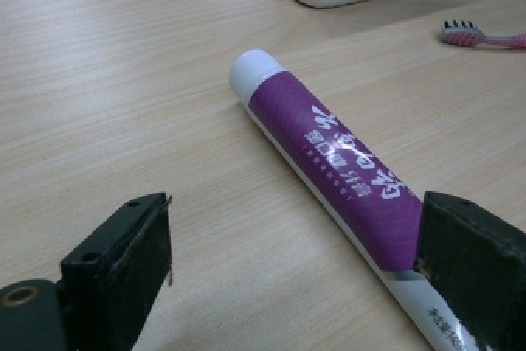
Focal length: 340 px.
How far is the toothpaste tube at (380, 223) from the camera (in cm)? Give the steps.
Real span ≈ 3.1 cm
Endpoints: (355, 244), (414, 195)
Span in pixels = √((414 - 355)² + (244 - 195)²) = 77 px
Depth = focal length × real span / span in pixels = 340 × 3.1 / 77 = 13.7 cm
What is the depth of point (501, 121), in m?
0.21
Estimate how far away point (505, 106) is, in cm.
21.9
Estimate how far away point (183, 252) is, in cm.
13.6
